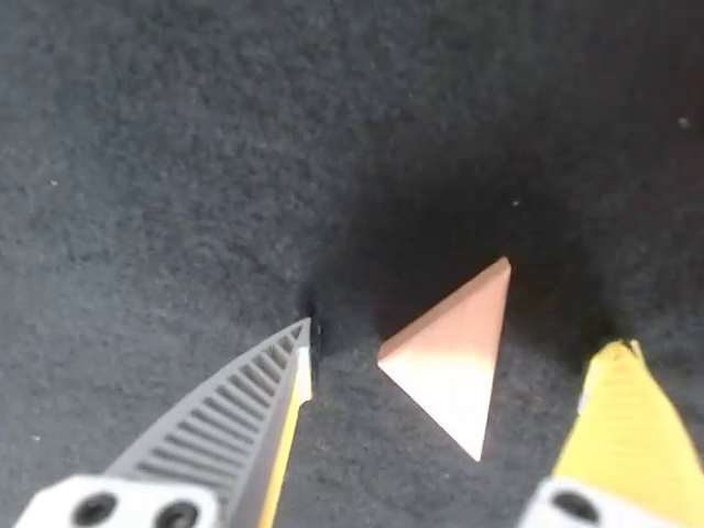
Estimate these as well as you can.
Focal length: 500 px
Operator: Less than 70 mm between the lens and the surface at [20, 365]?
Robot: No.
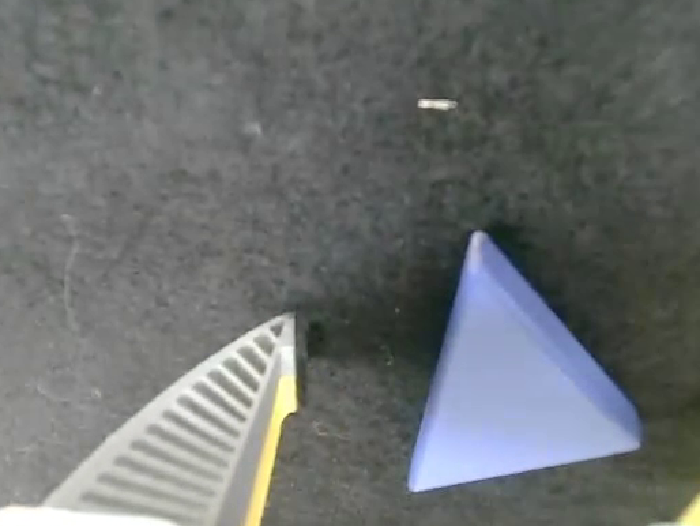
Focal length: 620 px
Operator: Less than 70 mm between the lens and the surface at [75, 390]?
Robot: No.
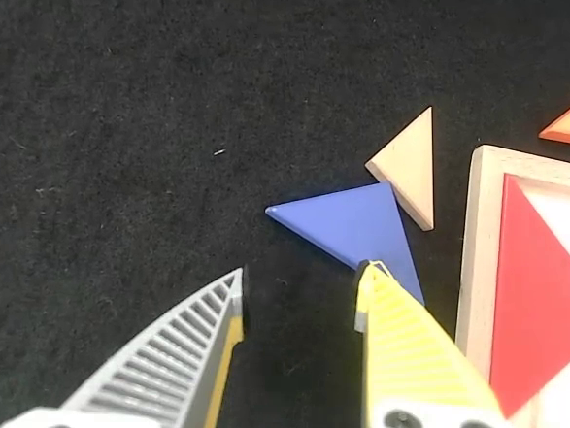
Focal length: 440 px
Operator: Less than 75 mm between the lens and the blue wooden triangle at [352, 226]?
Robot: No.
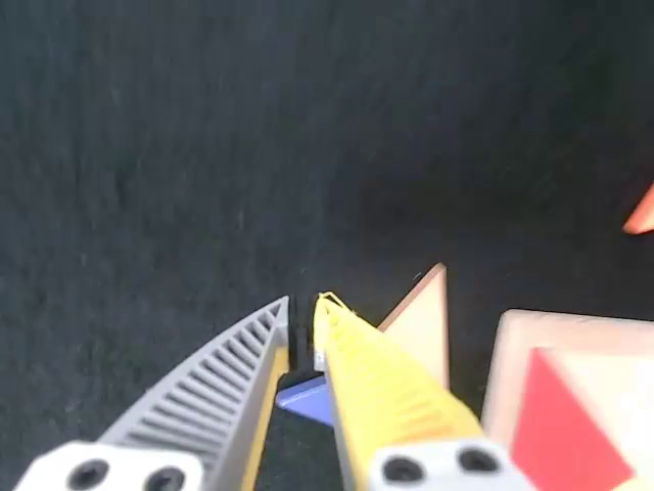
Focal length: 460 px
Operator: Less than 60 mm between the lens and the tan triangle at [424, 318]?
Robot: No.
